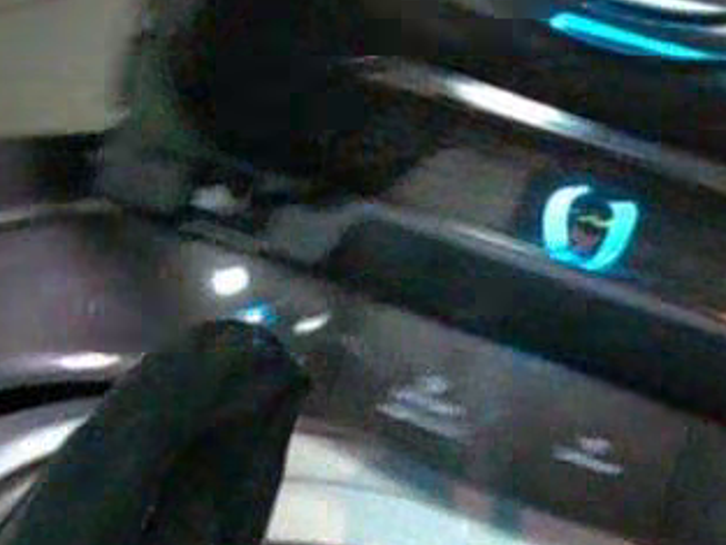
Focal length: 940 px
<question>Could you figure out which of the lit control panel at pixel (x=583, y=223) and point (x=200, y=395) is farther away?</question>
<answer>The lit control panel at pixel (x=583, y=223)</answer>
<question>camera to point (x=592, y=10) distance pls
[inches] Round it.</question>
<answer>17 inches</answer>
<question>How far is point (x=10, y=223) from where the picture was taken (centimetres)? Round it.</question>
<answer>44 centimetres</answer>
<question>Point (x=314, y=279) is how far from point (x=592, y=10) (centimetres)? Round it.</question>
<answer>18 centimetres</answer>
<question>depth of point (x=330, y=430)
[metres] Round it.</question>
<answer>0.44 metres</answer>
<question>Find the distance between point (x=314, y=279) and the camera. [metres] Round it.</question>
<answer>0.46 metres</answer>
